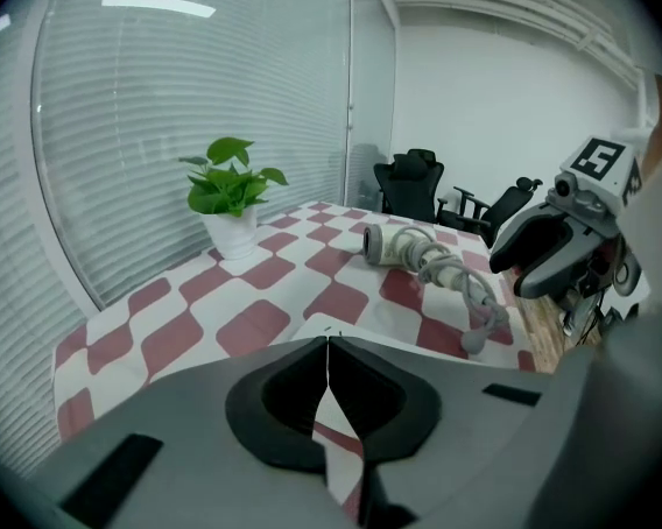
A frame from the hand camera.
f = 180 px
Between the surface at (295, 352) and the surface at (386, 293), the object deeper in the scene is the surface at (386, 293).
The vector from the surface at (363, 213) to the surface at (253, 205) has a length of 36.9cm.
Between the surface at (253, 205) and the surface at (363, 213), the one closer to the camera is the surface at (253, 205).
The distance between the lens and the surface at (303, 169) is 62.4cm.
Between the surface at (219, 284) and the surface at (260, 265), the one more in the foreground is the surface at (219, 284).
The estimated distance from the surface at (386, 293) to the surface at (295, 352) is 19.8cm.
